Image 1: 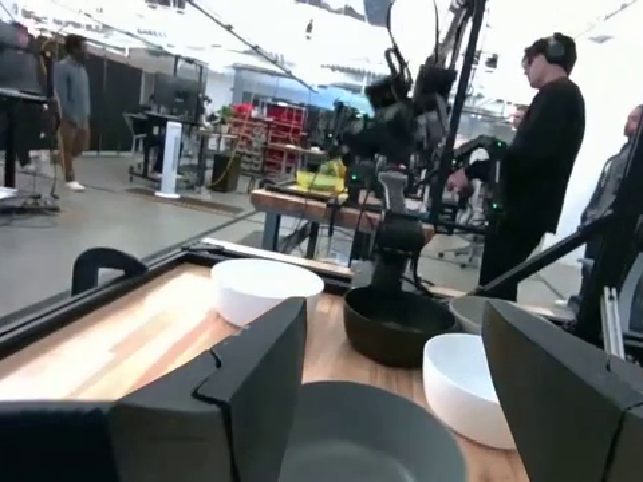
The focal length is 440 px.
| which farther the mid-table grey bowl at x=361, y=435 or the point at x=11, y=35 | the point at x=11, y=35 |
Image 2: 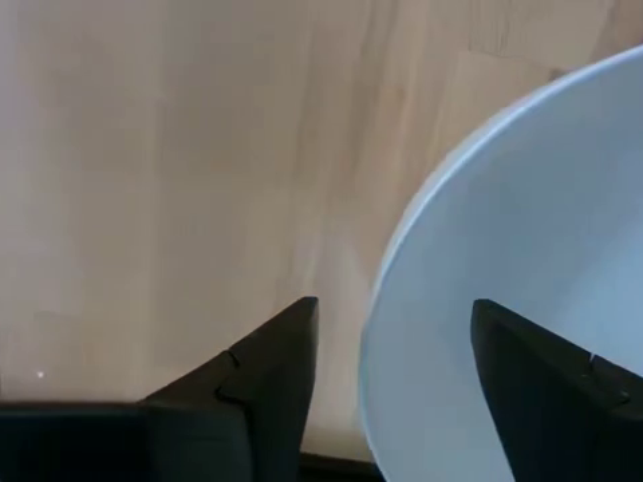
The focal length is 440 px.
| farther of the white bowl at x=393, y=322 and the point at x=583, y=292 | the point at x=583, y=292 |
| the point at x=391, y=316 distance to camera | 0.4 ft |
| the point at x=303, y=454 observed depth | 0.6 ft |
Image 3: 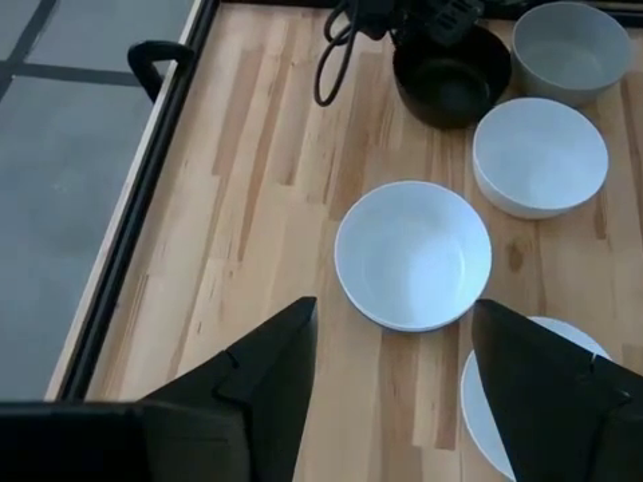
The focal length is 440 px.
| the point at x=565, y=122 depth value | 1.7 ft |
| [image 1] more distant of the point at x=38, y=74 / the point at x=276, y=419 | the point at x=38, y=74 |
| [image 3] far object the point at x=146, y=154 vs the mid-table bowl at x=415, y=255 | the point at x=146, y=154 |
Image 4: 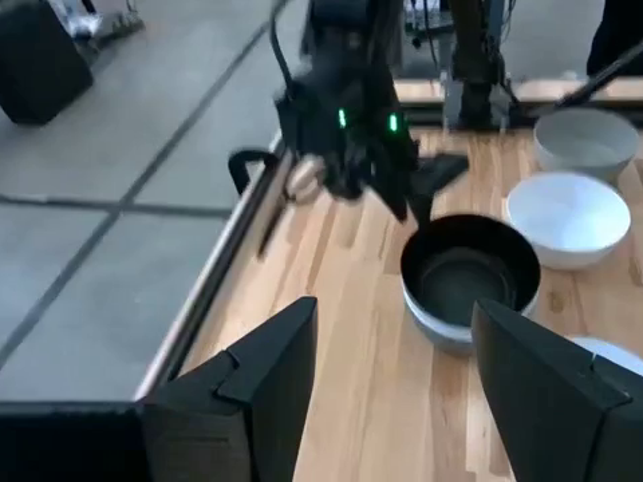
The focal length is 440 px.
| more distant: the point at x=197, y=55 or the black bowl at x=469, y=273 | the point at x=197, y=55 |
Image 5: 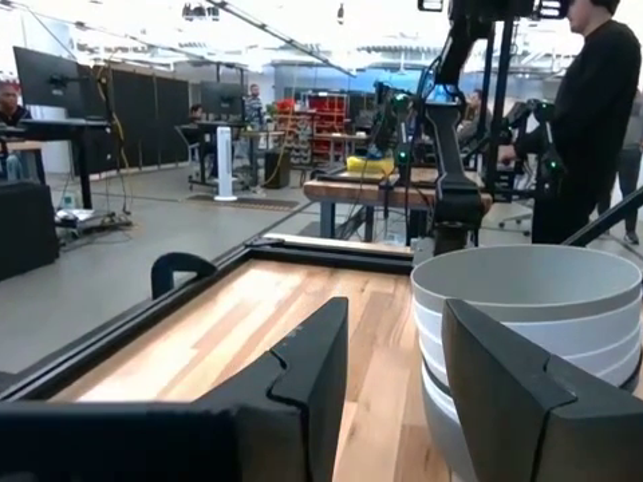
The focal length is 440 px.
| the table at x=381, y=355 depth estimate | 1.6 ft |
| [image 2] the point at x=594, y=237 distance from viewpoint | 0.5 ft |
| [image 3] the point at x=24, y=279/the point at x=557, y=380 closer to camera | the point at x=557, y=380 |
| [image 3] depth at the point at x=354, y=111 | 2.0 ft |
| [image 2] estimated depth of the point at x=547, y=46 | 0.4 ft |
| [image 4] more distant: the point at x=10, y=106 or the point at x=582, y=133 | the point at x=10, y=106 |
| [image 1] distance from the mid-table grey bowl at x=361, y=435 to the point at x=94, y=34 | 18.5 ft |
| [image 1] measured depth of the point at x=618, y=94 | 12.3 ft |
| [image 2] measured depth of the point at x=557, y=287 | 0.5 ft |
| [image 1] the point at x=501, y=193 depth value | 5.3 ft |
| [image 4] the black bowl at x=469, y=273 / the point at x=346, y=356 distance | 0.6 ft |
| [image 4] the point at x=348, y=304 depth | 2.0 ft |
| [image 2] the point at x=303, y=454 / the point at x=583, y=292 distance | 0.4 ft |
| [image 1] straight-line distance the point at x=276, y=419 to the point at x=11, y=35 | 15.1 ft |
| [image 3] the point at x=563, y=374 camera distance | 0.2 ft |
